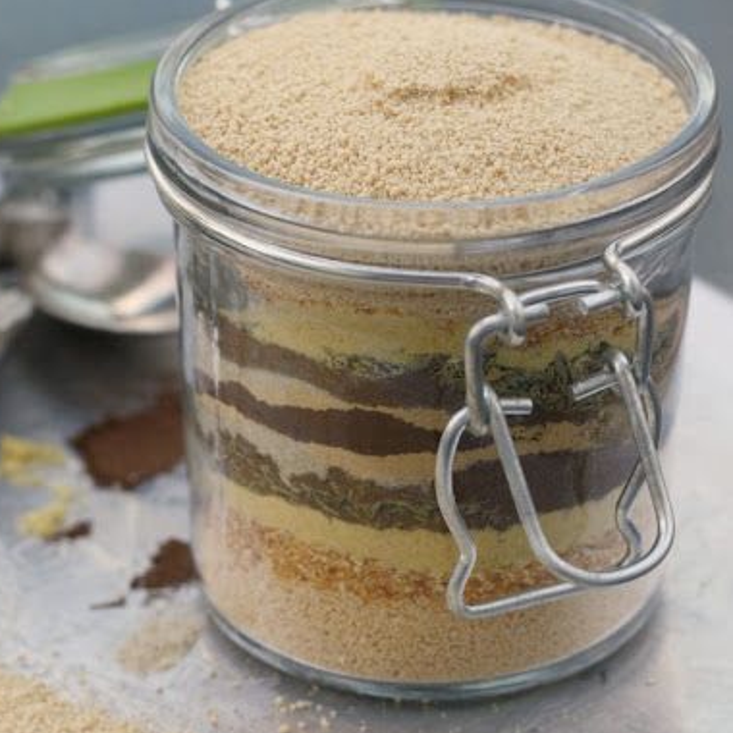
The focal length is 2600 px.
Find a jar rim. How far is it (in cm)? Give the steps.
Location: (485, 213)
Edge pixels: (149, 116), (716, 105)
Span in pixels = √((716 - 149)² + (116 - 105)²) = 567 px
True span ≈ 9.3 cm
Depth = focal length · true span / span in pixels = 2600 · 9.3 / 567 = 42.6 cm
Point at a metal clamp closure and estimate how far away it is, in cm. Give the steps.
Location: (506, 409)
Edge pixels: (525, 606), (614, 244)
Span in pixels = √((614 - 525)² + (606 - 244)²) = 373 px
True span ≈ 5.8 cm
Depth = focal length · true span / span in pixels = 2600 · 5.8 / 373 = 40.4 cm
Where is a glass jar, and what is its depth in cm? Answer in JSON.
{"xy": [431, 382], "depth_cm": 41.3}
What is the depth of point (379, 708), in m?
0.450
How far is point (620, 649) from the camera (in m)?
0.462
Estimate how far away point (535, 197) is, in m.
0.401
